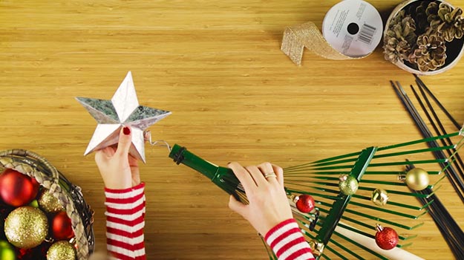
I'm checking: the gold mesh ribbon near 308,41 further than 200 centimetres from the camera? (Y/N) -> N
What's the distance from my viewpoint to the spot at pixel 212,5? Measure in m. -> 1.205 metres
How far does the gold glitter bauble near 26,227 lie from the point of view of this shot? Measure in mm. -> 986 millimetres
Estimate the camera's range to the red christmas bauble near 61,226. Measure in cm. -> 101.6 centimetres
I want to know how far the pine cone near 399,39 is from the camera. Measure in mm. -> 1165 millimetres
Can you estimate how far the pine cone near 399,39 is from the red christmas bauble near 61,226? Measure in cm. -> 65.8 centimetres
